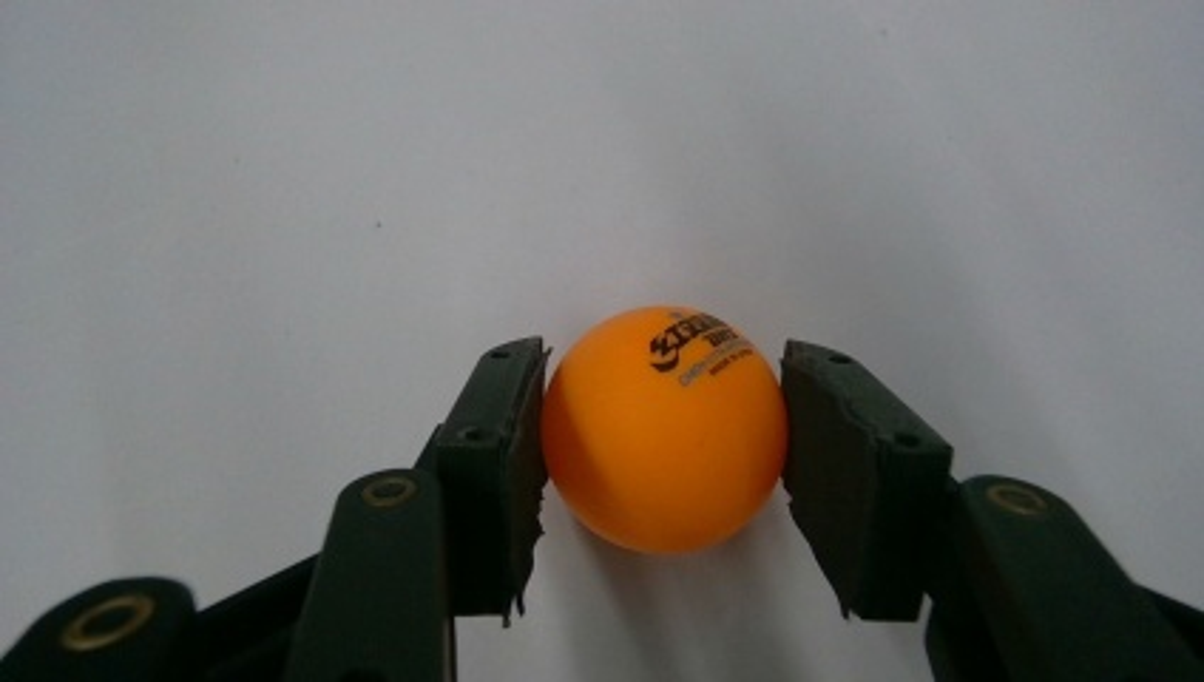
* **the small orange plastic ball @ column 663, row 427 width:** 3.2 centimetres
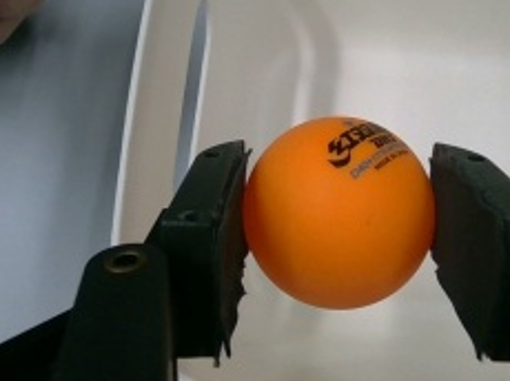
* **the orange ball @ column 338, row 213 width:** 3.2 centimetres
